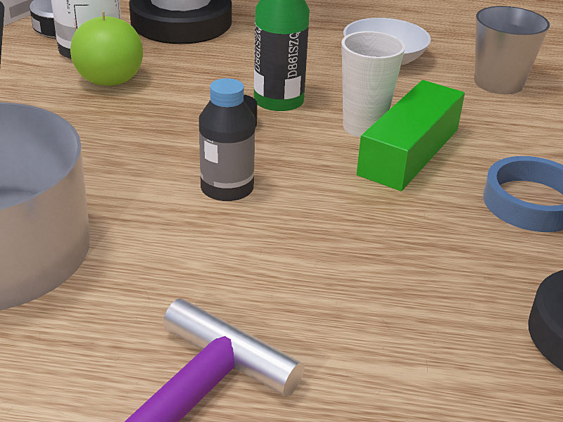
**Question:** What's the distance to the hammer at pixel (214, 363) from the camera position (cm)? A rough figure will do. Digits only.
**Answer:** 56

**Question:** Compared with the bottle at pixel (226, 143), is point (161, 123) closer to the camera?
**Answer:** No

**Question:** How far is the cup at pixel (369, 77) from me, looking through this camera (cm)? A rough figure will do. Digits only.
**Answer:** 81

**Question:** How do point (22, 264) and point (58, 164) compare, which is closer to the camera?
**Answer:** point (22, 264)

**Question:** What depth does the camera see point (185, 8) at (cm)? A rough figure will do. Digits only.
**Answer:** 103

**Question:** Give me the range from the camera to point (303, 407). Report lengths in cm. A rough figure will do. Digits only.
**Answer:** 56

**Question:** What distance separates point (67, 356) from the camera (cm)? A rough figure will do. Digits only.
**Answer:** 59

